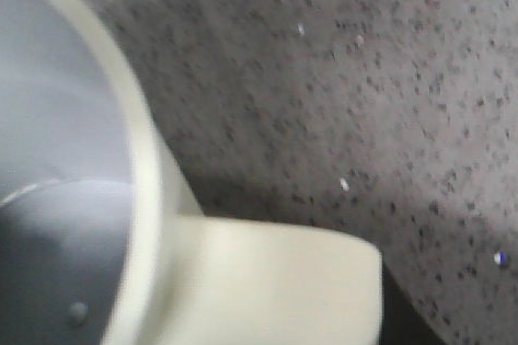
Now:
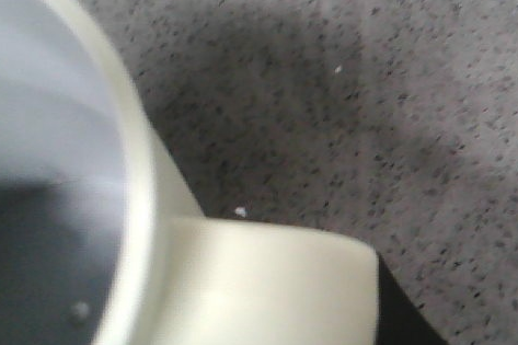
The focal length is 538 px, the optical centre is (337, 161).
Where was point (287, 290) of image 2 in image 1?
moved
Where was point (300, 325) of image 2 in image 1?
moved
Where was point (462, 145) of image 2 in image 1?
out of view
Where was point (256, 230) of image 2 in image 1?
moved
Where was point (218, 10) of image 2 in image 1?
out of view
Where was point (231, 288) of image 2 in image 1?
moved
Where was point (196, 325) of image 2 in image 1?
moved
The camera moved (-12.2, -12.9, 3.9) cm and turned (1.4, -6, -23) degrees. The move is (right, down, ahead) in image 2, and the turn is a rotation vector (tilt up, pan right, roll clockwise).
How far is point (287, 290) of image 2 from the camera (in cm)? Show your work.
Same point in image 1: it moved, so can't triangulate
Depth by eye ≈ 7.4 cm
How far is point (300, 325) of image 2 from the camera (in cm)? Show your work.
Same point in image 1: it moved, so can't triangulate
Depth by eye ≈ 7.2 cm
